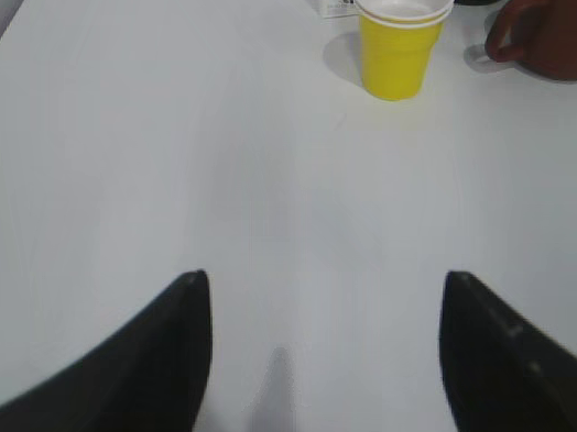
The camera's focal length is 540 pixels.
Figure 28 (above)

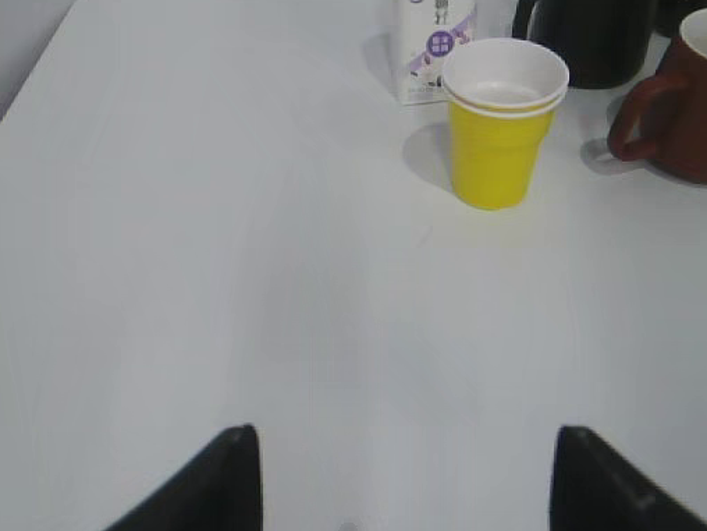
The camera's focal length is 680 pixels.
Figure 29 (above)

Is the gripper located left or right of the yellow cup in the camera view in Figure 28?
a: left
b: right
a
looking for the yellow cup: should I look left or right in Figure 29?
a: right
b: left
a
